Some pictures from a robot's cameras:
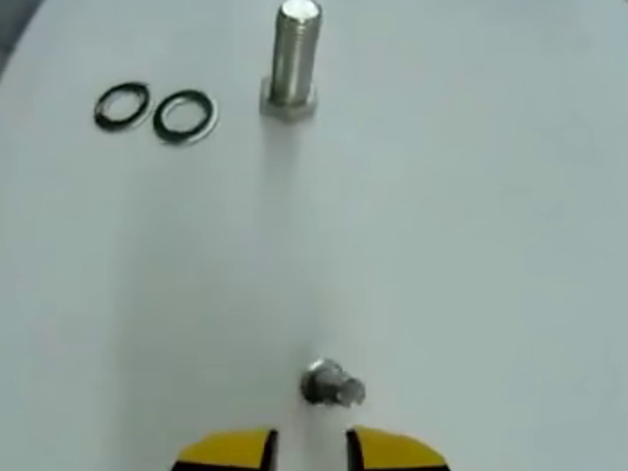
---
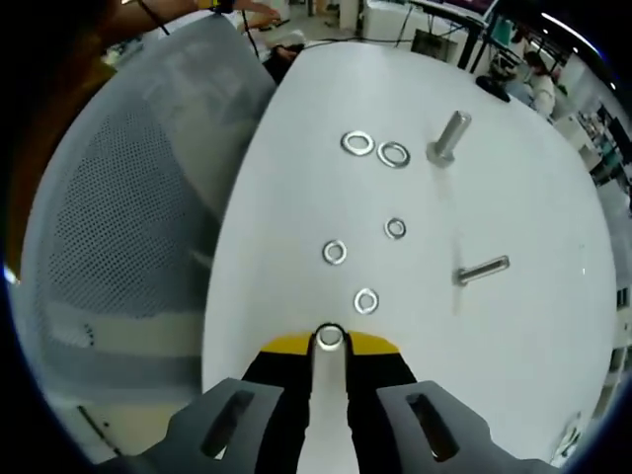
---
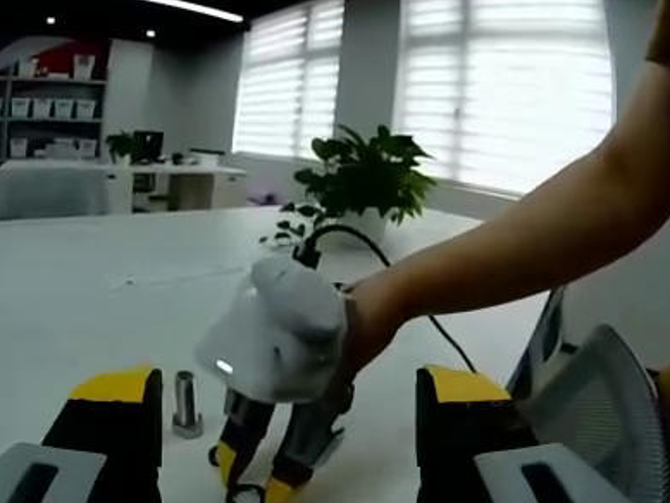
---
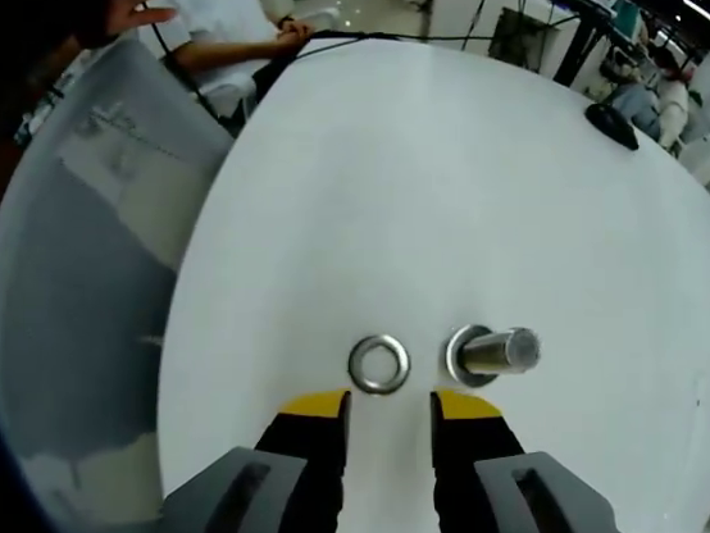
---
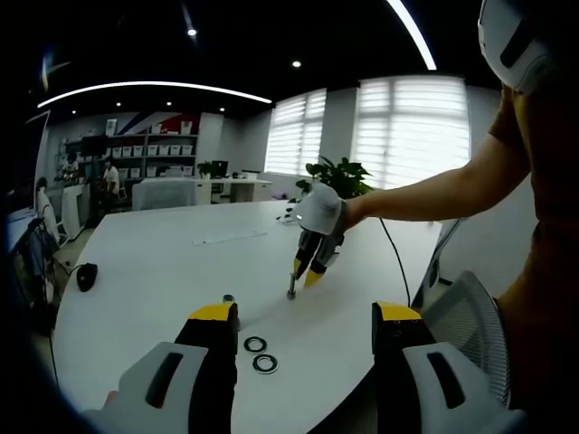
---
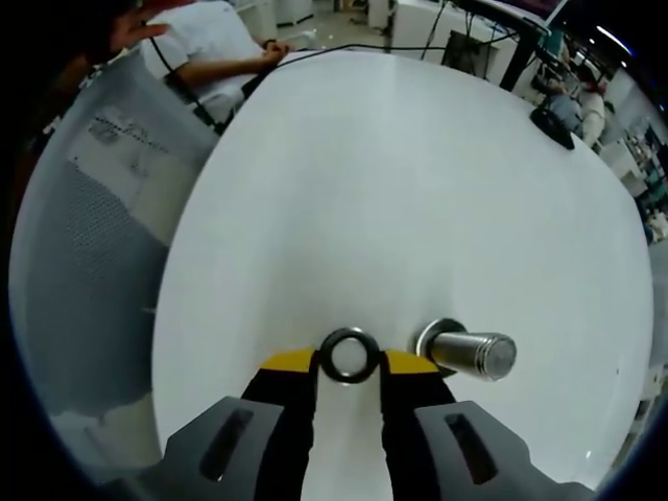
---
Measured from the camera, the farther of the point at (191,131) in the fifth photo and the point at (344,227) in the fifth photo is the point at (191,131) in the fifth photo.
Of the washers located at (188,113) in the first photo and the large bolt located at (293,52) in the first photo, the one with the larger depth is the washers.
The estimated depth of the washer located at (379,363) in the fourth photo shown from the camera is 14.9 cm.
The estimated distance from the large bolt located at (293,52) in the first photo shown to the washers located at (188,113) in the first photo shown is 6.9 cm.
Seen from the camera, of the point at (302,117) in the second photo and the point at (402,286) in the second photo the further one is the point at (302,117) in the second photo.
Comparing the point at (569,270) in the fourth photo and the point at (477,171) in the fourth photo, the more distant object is the point at (477,171) in the fourth photo.
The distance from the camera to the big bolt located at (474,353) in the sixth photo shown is 6.6 cm.
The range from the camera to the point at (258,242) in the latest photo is 14.4 cm.
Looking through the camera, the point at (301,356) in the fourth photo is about 15.3 cm away.
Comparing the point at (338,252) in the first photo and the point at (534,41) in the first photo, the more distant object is the point at (534,41) in the first photo.
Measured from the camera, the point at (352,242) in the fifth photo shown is 79.2 cm away.
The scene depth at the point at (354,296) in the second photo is 15.1 cm.
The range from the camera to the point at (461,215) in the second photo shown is 17.1 cm.
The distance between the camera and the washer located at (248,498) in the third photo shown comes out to 24.2 cm.
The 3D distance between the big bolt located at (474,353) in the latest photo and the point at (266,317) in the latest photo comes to 11.4 cm.
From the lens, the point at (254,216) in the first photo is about 17.5 cm away.
